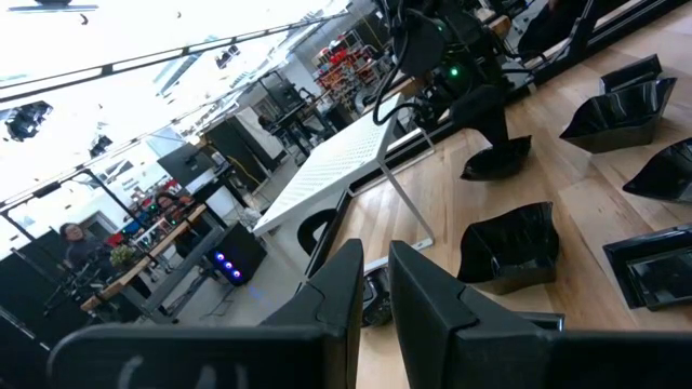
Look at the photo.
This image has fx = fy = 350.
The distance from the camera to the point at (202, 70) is 14.8ft.
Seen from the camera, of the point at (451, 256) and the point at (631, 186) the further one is the point at (451, 256).
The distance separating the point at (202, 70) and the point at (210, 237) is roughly 7.6ft.
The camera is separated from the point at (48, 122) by 11.7ft.
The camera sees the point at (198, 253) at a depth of 11.1ft.
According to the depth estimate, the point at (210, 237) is 11.6ft from the camera.
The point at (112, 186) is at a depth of 12.0ft.
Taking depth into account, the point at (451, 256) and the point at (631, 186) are 0.6ft apart.
